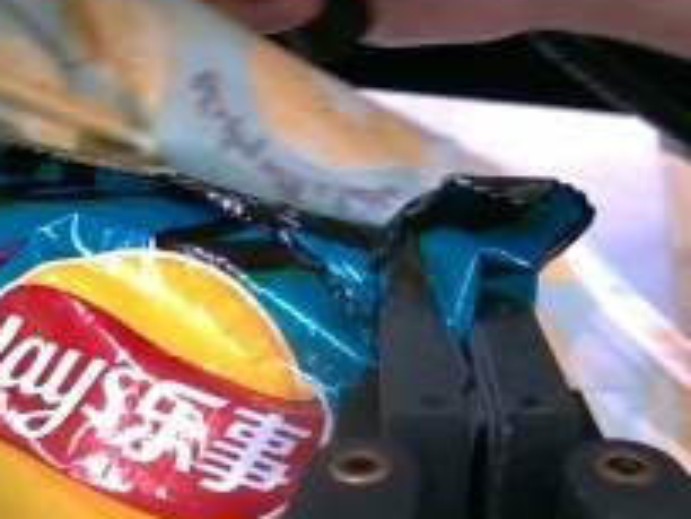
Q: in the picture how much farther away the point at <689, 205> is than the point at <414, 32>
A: Depth difference is 5.4 inches.
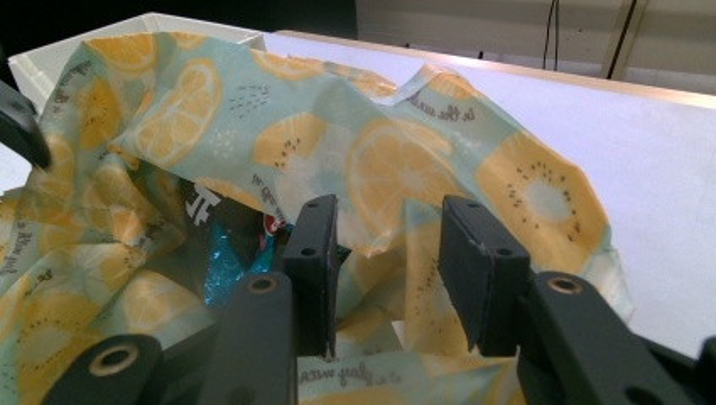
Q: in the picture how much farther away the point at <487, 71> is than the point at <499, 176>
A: Depth difference is 11.1 inches.
